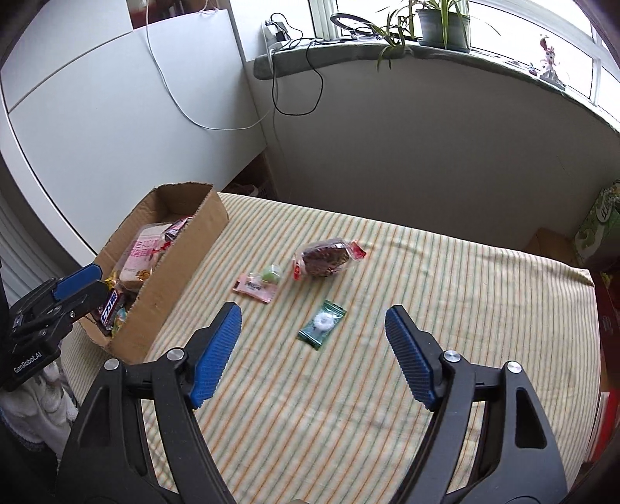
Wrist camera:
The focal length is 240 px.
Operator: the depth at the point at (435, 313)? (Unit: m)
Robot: 0.204 m
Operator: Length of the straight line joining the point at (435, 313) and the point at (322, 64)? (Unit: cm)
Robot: 60.1 cm
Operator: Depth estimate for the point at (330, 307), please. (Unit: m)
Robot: 0.228 m
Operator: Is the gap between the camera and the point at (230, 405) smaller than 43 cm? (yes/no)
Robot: yes
